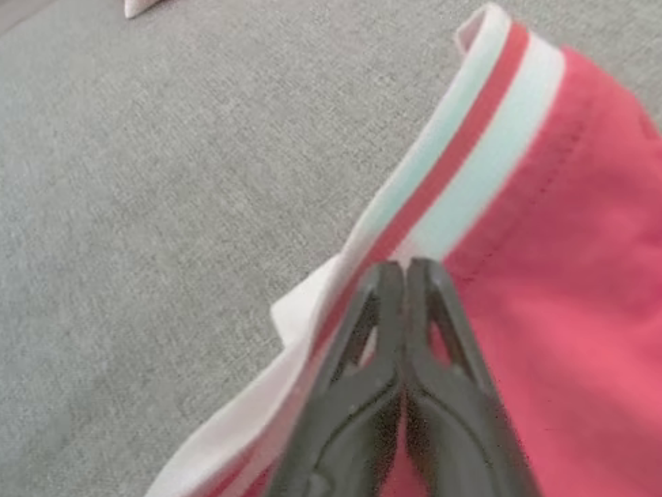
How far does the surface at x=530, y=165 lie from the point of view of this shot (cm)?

From the lens, the surface at x=530, y=165 is about 10.2 cm away.

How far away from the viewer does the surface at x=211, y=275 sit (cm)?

The depth of the surface at x=211, y=275 is 18.6 cm.

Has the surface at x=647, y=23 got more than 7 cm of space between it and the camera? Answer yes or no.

yes

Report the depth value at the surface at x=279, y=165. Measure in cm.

The surface at x=279, y=165 lies at roughly 20.0 cm from the camera.

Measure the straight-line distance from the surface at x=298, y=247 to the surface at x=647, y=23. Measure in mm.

The distance from the surface at x=298, y=247 to the surface at x=647, y=23 is 112 mm.

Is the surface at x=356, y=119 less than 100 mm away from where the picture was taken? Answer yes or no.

no

